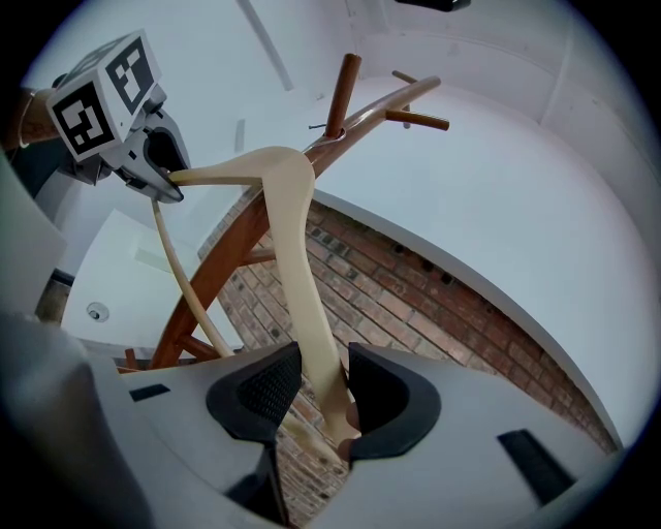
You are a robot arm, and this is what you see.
Of the spot at pixel x=419, y=288 and the spot at pixel x=316, y=320, the one nearer the lens is the spot at pixel x=316, y=320.
Of the spot at pixel x=430, y=294 and the spot at pixel x=261, y=160, the one sitting further away is the spot at pixel x=430, y=294.
From the camera's viewpoint, the farther of the spot at pixel x=383, y=182 and the spot at pixel x=322, y=192 is the spot at pixel x=322, y=192.
The distance between the lens and the spot at pixel x=368, y=222 is 50 centimeters.
The straight-line distance between the spot at pixel x=383, y=182 and the spot at pixel x=368, y=222 is 14 centimeters.
